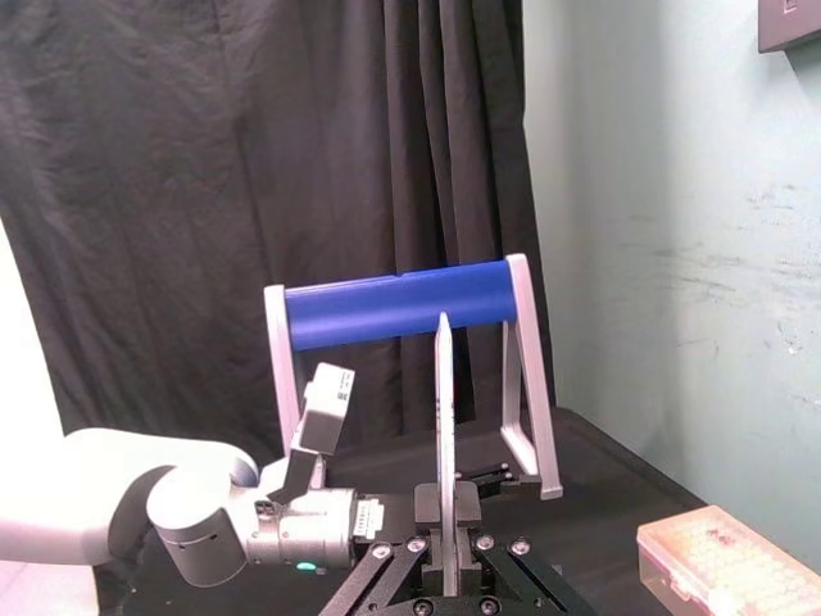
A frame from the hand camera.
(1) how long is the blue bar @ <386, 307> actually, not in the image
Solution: 0.255 metres
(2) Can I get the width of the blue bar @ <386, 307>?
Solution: 0.067 metres
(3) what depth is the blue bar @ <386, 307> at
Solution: 0.569 metres
